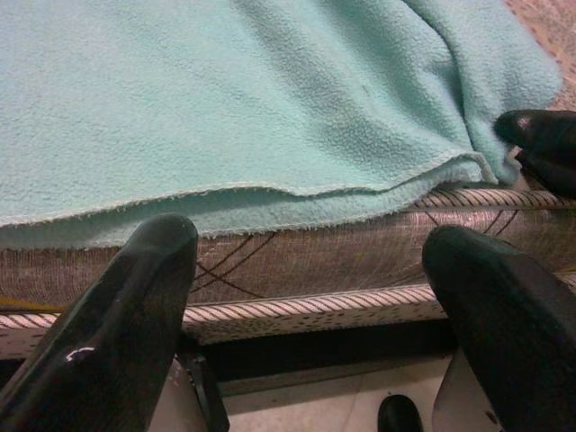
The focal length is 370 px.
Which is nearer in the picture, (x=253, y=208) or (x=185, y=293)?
(x=185, y=293)

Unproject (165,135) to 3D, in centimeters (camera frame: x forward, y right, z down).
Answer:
(16.7, -5.8, -3.7)

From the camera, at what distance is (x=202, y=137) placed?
172 mm

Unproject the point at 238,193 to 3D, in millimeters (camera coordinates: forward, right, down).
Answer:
(161, -23, -10)

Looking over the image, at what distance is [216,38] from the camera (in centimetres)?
21.1

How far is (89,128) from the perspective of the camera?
0.520ft

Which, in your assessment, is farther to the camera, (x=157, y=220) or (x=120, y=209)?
(x=120, y=209)

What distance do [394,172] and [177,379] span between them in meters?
0.174

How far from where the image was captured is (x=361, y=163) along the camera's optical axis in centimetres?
18.3

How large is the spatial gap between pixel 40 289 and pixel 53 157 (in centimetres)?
5.9

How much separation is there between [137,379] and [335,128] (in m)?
0.156

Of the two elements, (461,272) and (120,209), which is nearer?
(461,272)

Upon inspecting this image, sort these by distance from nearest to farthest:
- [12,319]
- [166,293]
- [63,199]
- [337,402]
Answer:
[166,293] < [63,199] < [12,319] < [337,402]

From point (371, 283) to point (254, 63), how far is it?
14.9 centimetres

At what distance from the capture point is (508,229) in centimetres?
22.1

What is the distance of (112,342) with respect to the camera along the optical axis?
57 mm

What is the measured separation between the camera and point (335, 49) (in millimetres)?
228

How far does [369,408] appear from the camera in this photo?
557 mm

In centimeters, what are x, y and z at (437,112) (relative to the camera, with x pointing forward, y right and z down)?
(21.2, 8.6, -6.1)

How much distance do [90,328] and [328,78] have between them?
19.1 centimetres

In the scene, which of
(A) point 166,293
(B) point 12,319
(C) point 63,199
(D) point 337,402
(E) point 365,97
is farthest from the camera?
(D) point 337,402

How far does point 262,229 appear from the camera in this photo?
0.551 feet

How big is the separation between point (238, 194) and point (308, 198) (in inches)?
1.26
